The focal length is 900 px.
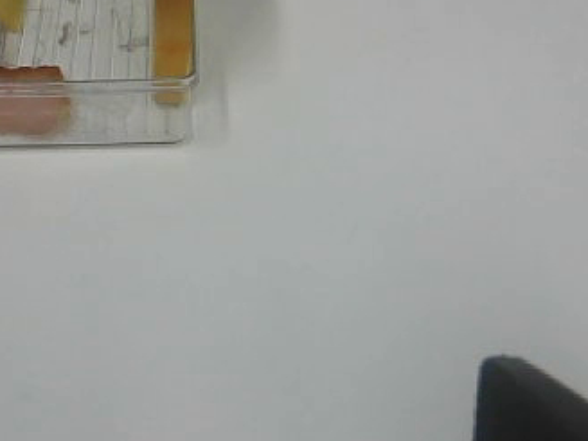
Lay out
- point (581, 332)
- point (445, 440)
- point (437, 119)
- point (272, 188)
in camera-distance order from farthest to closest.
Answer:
point (437, 119)
point (272, 188)
point (581, 332)
point (445, 440)

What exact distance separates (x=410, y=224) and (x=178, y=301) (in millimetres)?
120

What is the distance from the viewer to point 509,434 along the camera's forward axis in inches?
4.43

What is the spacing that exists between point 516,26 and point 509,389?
18.32 inches

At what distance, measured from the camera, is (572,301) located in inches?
16.69

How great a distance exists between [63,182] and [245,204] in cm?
9.4

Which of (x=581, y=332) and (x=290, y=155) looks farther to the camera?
(x=290, y=155)

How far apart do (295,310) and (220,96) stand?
14.5 centimetres

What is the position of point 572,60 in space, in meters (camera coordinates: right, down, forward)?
(0.155, -0.090, 0.528)

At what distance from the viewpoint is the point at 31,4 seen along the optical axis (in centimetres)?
53.3

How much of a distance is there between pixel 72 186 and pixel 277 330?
5.18 inches

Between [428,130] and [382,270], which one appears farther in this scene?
[428,130]

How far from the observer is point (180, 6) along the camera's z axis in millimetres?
435

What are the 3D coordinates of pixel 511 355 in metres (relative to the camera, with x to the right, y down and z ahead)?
(0.092, 0.057, 0.402)

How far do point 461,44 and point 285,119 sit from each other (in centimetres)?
12.0

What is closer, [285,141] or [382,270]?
[382,270]

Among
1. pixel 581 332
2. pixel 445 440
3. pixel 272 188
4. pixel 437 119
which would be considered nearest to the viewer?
pixel 445 440

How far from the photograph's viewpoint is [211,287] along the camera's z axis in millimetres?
414

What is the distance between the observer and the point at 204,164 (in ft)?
1.515

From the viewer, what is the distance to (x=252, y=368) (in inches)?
15.33

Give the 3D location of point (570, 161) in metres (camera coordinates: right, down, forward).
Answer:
(0.139, -0.031, 0.479)

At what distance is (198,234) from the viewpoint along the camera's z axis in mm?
433

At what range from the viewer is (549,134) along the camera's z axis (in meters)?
0.490
